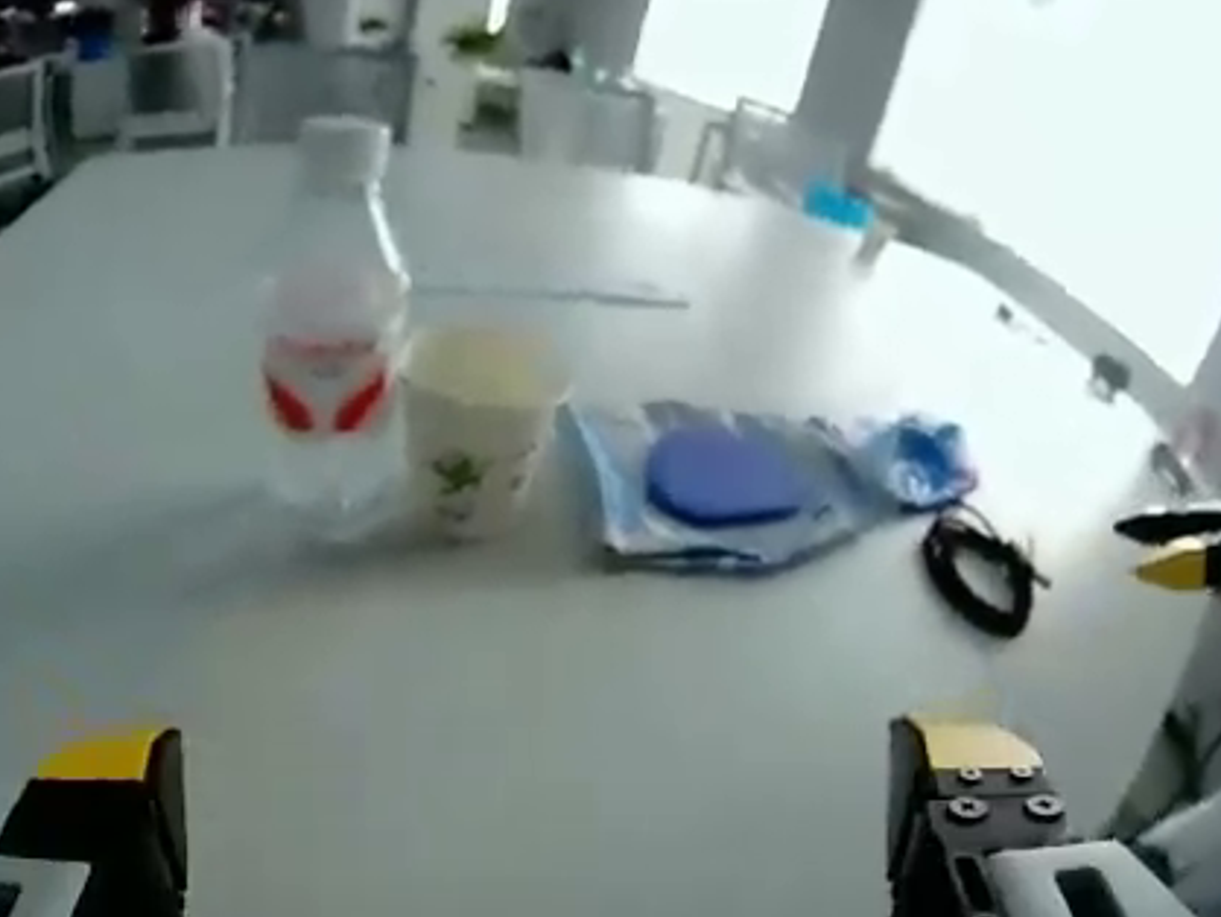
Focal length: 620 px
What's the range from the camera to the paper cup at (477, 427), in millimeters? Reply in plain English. Measured from the camera, the paper cup at (477, 427) is 240 mm away.
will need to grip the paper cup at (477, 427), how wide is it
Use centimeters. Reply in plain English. The paper cup at (477, 427) has a width of 5.9 cm.
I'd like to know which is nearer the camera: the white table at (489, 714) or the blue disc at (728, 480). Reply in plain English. In this photo, of the white table at (489, 714) and the blue disc at (728, 480), the one closer to the camera is the white table.
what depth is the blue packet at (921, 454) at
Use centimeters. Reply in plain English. From where the picture was taken, the blue packet at (921, 454) is about 42.6 cm away.
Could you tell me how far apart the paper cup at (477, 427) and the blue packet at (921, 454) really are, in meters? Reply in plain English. A string stretched from the paper cup at (477, 427) to the blue packet at (921, 454) would measure 0.388 m.
